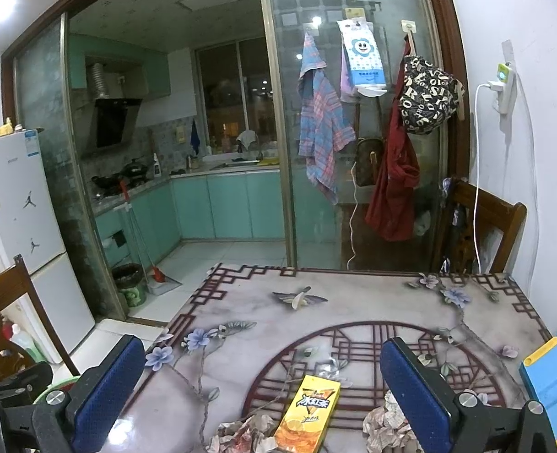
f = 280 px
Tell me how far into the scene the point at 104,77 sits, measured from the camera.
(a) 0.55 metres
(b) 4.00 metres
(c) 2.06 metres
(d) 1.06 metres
c
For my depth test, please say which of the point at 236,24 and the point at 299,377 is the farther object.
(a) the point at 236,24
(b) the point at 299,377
a
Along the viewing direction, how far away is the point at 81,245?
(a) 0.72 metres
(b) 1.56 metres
b
